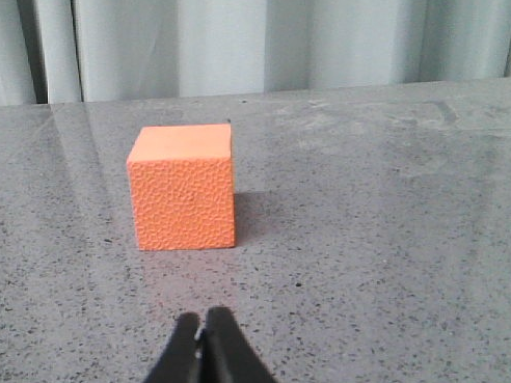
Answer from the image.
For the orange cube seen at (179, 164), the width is 59mm.
